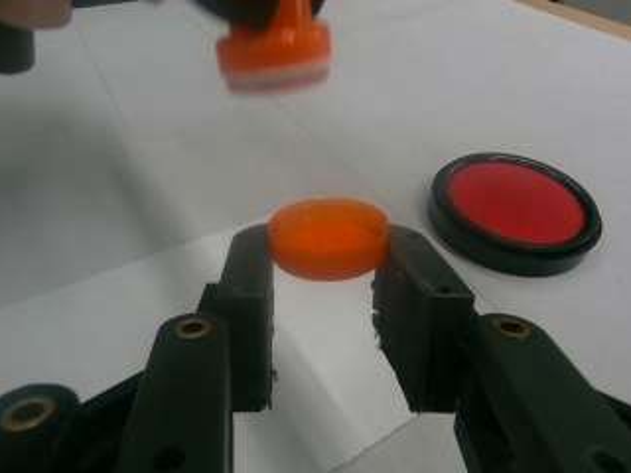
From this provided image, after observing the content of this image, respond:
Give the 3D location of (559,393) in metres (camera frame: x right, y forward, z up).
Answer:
(0.031, 0.056, -0.020)

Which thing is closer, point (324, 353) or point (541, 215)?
point (324, 353)

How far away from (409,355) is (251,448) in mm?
70

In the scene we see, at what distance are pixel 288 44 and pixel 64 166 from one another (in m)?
0.180

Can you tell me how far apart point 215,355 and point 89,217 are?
0.159 meters

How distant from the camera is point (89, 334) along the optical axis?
14.8cm

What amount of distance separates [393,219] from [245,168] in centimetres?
7.9

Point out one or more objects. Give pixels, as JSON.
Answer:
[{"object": "round orange cap", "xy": [328, 239]}]

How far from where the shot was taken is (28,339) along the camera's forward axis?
0.145 metres

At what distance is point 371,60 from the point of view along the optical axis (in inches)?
12.51

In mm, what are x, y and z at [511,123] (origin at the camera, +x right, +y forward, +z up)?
(116, 261, 67)

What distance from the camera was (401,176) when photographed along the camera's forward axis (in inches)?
8.66

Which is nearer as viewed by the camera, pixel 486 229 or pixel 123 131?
pixel 486 229

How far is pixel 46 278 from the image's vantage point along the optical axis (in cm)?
16.4

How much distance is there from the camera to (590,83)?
11.87 inches

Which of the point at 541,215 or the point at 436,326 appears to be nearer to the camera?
the point at 436,326

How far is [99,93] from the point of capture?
0.269 m

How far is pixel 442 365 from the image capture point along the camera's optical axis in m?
0.075
